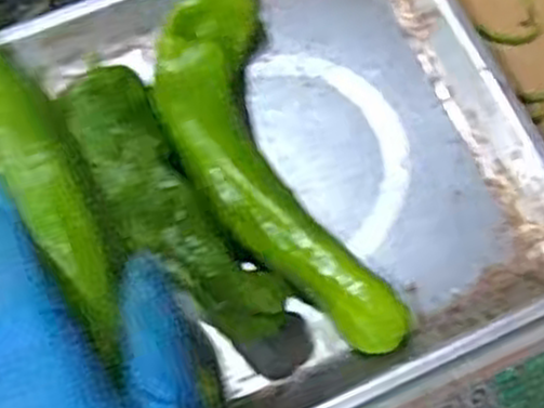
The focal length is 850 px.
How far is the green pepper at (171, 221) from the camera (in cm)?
37.6
